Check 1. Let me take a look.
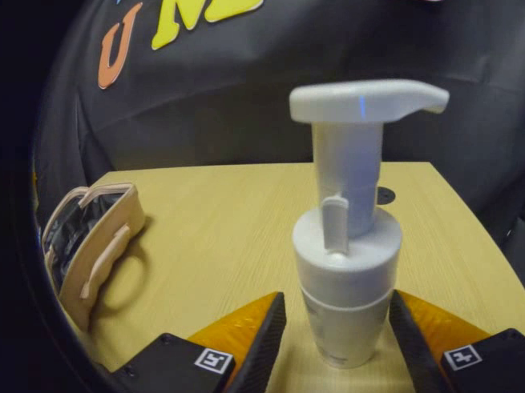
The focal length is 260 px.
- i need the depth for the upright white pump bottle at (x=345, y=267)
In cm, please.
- ~8.8 cm.
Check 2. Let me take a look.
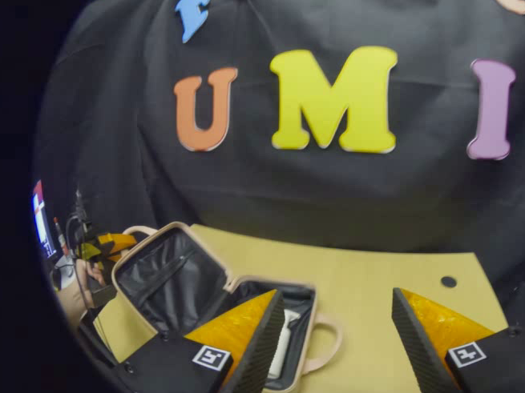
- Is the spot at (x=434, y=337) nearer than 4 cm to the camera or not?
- No.
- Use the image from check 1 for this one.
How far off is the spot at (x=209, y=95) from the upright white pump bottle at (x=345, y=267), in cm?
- ~62.7 cm.
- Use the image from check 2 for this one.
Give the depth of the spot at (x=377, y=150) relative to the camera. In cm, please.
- ~72.2 cm.
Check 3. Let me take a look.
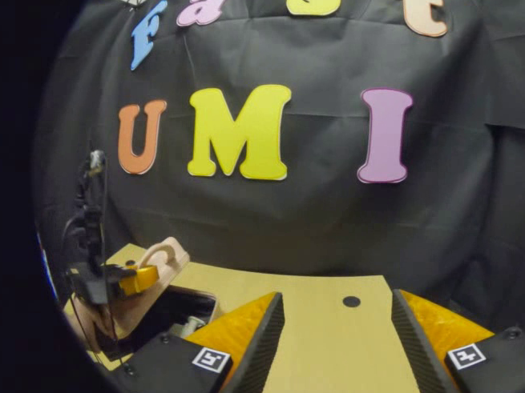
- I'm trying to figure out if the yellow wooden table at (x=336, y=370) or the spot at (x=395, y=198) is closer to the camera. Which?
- The yellow wooden table at (x=336, y=370).
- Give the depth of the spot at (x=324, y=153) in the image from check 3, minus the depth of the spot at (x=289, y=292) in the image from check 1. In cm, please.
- 54.3 cm.
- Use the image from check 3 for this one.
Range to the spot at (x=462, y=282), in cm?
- ~80.2 cm.
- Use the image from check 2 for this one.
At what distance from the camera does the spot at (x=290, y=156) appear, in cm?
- ~85.4 cm.
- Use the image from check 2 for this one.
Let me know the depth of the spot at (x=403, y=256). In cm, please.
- ~75.7 cm.
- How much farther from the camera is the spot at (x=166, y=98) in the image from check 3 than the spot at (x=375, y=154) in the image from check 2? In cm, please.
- 18.0 cm.
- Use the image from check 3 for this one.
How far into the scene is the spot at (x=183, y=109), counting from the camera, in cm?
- ~89.6 cm.
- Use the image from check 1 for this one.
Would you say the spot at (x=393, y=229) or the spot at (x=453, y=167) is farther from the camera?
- The spot at (x=453, y=167).
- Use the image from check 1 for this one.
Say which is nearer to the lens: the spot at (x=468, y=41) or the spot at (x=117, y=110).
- The spot at (x=468, y=41).
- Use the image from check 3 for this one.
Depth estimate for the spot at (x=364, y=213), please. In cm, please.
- ~81.8 cm.
